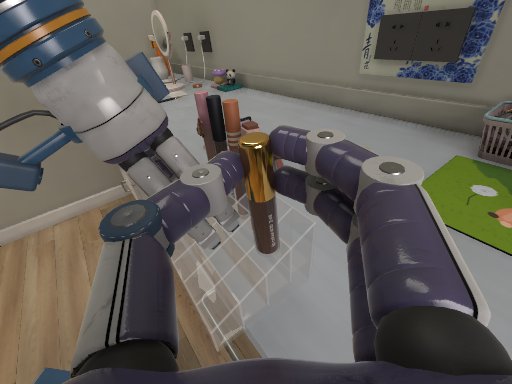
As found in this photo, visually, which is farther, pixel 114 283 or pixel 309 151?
pixel 309 151

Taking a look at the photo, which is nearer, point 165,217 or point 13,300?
point 165,217

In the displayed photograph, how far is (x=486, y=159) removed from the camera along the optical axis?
1.351 ft

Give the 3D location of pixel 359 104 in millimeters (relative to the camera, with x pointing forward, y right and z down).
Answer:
(656, 287, -242)

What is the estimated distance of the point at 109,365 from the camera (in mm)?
46

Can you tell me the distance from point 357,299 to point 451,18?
2.047 ft

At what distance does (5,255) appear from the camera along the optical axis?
4.626 feet

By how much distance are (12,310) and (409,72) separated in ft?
5.903

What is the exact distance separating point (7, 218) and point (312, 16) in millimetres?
1972

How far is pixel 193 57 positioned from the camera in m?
1.344

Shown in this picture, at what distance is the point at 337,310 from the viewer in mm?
227

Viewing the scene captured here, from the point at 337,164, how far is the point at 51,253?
1829 mm

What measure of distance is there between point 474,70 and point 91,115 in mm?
639

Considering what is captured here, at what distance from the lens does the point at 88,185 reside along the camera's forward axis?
164.7 cm

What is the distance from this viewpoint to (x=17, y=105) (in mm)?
1278

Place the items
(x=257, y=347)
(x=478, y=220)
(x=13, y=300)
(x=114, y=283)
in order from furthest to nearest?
(x=13, y=300) > (x=478, y=220) > (x=257, y=347) > (x=114, y=283)

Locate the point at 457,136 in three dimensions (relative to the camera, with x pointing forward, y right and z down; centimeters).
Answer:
(49.4, 42.0, -11.6)

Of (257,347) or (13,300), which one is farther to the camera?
(13,300)

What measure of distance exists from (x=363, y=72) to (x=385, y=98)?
0.096m

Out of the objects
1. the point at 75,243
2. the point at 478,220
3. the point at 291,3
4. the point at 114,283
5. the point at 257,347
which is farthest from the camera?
the point at 75,243

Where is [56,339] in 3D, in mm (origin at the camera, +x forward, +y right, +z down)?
(982, -827, 612)

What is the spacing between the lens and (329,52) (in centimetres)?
68.2

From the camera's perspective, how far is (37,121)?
135.2cm
